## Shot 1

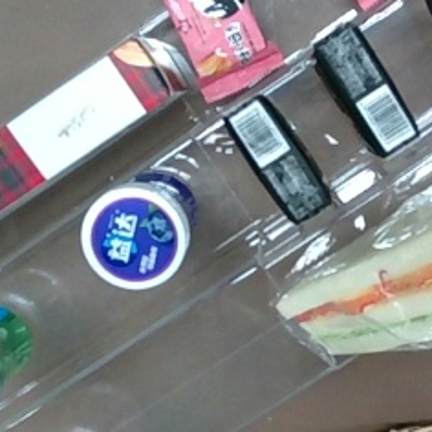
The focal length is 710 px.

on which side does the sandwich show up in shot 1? right
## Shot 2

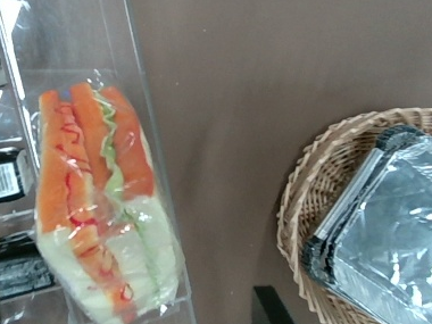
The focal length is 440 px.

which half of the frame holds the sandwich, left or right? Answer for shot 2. left
